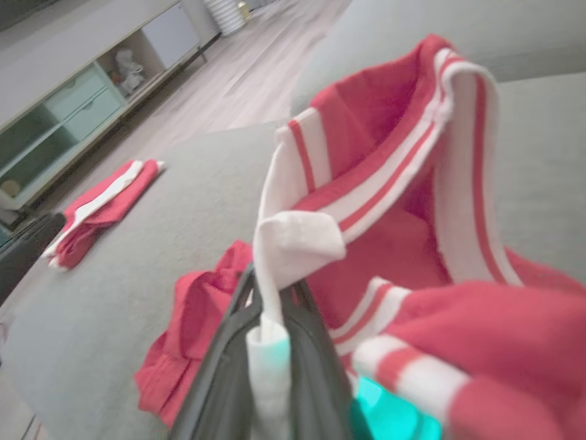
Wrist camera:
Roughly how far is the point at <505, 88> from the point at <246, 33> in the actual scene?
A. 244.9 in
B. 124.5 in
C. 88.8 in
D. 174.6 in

B.

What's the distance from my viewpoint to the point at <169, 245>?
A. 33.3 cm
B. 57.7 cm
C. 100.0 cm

A.

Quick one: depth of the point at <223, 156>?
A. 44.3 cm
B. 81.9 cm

A.

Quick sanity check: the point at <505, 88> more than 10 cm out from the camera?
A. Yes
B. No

A.

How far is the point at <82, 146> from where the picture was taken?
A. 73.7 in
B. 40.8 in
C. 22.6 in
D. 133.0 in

A.

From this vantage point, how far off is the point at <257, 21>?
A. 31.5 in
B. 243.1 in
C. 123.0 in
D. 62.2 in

C.

